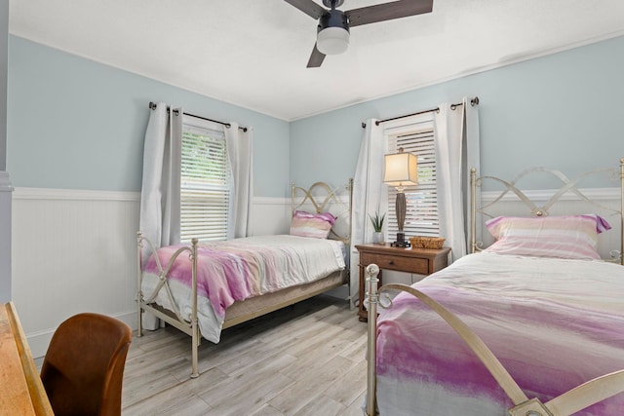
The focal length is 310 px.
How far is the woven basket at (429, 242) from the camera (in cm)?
305.0
